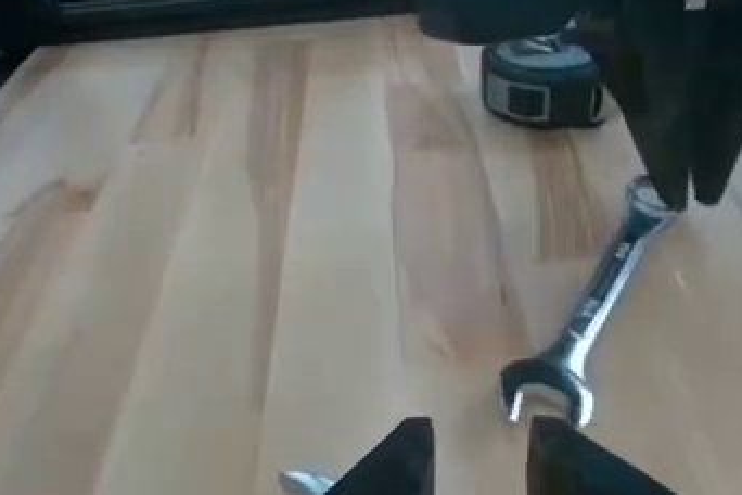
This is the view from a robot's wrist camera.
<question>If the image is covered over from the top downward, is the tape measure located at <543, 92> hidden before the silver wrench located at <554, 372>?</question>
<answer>yes</answer>
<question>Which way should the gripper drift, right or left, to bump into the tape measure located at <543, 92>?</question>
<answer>right</answer>
